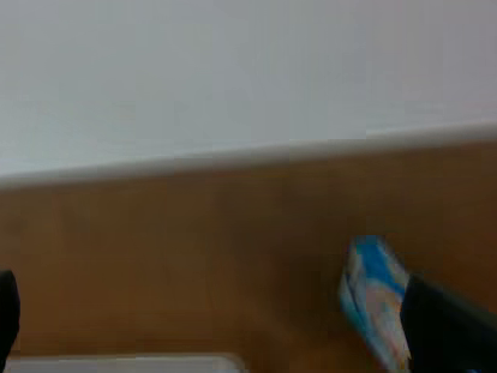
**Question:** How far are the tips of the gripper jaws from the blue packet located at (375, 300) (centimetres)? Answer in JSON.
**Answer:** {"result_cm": 33.0}

